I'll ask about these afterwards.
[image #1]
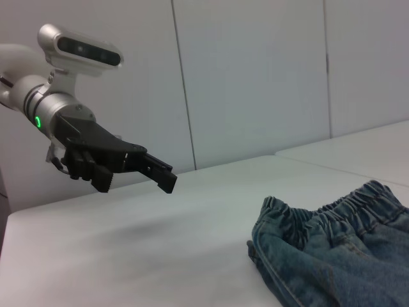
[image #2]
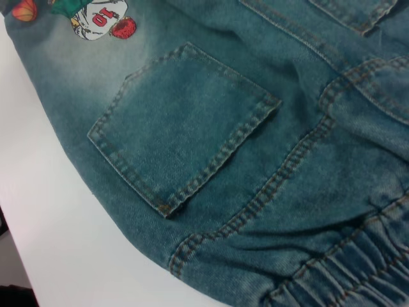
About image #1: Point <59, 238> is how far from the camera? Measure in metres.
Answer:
Maybe 0.593 m.
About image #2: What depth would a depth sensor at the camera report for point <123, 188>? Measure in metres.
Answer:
It's roughly 0.294 m from the lens.
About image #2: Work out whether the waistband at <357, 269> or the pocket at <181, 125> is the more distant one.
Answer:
Probably the pocket.
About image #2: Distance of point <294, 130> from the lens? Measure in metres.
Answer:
Somewhere near 0.264 m.
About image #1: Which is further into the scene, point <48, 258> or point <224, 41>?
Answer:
The farther one is point <224, 41>.
